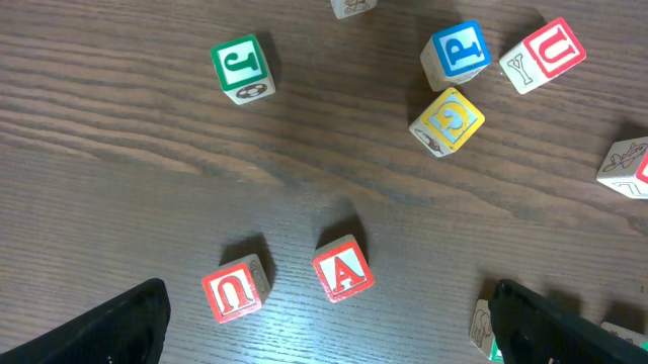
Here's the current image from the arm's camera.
**If the picture were rotated 90 degrees clockwise, would the block at [550, 51] appear below or above the wooden cube at [237, 286]?**
Below

**If the gripper moved sideways into the wooden cube at [237, 286], which side of the gripper, left or right, would lead into the contact, as the camera sees it?**
Left

**Scanning the photo from top to bottom, do you reach the wooden cube at [237, 286] after the block at [550, 51]?**
Yes

**From the camera's view, which side of the gripper, left or right, is opposite the side the block at [550, 51] is on?**
Left

